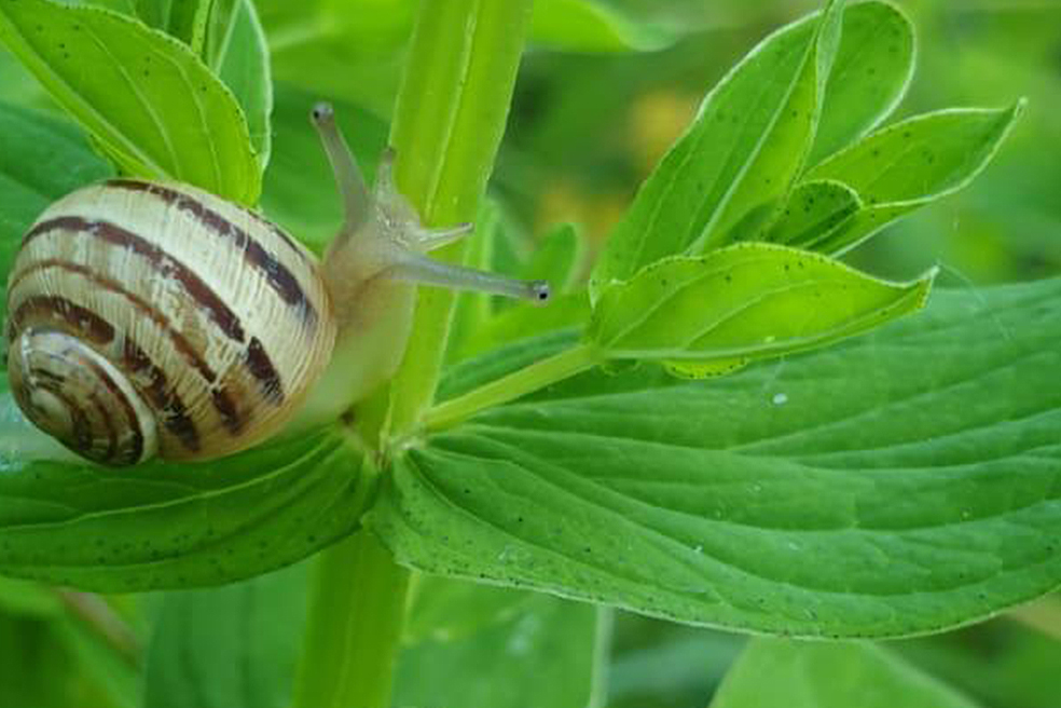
**Question:** Width of the cream colored shell seen at (163, 324) please.
**Answer:** ~1.5 cm.

**Question:** Calculate the distance from the green plant stem seen at (512, 386) to the cream colored shell seen at (163, 324).
**Answer:** ~1.6 cm.

**Question:** Find the depth of the green plant stem seen at (512, 386).
**Answer:** ~11.9 cm.

